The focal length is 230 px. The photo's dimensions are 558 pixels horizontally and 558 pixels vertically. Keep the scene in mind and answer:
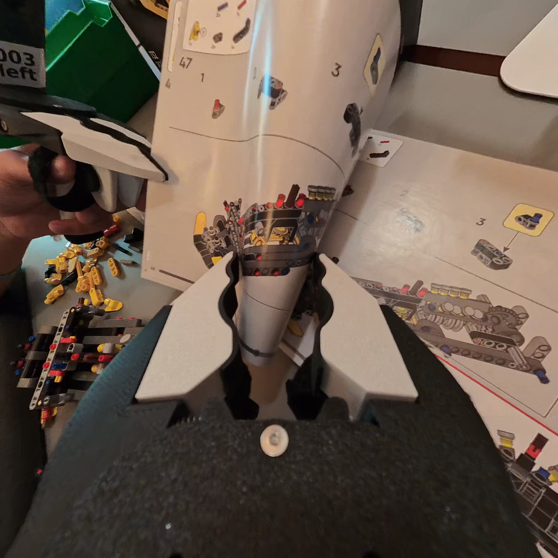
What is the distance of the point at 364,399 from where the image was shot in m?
0.062

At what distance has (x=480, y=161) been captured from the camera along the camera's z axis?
16.2cm

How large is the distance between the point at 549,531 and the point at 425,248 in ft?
0.458

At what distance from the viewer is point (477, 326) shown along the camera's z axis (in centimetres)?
13.1

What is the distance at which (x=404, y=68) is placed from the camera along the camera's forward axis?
0.220m

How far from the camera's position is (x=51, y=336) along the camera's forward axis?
0.238 m

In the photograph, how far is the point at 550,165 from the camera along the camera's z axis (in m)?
0.147

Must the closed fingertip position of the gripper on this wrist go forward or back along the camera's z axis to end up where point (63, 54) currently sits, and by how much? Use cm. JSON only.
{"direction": "forward", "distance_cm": 16.6}

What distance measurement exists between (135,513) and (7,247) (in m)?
0.324

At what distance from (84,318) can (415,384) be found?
294 mm

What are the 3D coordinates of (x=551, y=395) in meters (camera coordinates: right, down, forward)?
(0.130, 0.055, 0.112)

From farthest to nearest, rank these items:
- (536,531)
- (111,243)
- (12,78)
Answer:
(111,243)
(12,78)
(536,531)

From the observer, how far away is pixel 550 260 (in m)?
0.129

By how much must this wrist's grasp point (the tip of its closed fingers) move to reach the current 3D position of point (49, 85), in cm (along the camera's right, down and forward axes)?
(-32.0, -25.7, 17.6)

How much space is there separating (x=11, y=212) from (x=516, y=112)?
41.1 centimetres

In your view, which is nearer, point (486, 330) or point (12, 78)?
point (486, 330)

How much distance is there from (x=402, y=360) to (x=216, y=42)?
0.205 metres

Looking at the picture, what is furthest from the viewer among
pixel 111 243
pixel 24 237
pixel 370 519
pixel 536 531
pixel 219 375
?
pixel 111 243

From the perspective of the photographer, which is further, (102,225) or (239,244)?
(102,225)

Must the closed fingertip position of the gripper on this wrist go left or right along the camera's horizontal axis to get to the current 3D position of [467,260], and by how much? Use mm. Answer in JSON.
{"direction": "right", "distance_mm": 117}

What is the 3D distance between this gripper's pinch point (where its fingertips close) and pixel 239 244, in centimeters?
2.7

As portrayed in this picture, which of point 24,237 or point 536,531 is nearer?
point 536,531

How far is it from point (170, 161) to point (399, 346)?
18.0 cm

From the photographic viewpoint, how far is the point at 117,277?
27.4 centimetres

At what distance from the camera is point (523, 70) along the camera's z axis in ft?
0.563

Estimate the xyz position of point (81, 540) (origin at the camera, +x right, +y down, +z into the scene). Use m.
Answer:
(-0.032, 0.042, 0.038)

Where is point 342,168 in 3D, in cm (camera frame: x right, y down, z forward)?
(3.4, -5.9, 12.5)
